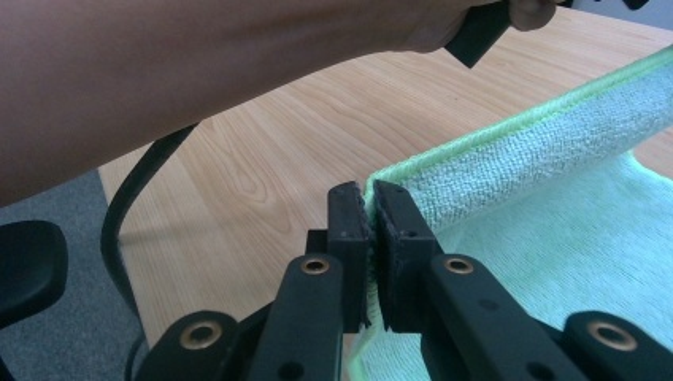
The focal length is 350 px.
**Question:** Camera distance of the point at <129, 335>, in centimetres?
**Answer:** Looks like 85.8 centimetres.

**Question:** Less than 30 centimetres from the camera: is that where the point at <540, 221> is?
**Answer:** yes

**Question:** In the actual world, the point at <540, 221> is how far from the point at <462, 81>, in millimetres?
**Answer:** Roughly 190 millimetres.

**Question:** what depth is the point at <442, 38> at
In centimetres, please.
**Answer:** I'd say 15.0 centimetres.

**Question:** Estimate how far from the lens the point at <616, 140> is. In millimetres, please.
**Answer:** About 154 millimetres.

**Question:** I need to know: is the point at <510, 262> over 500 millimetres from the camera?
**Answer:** no

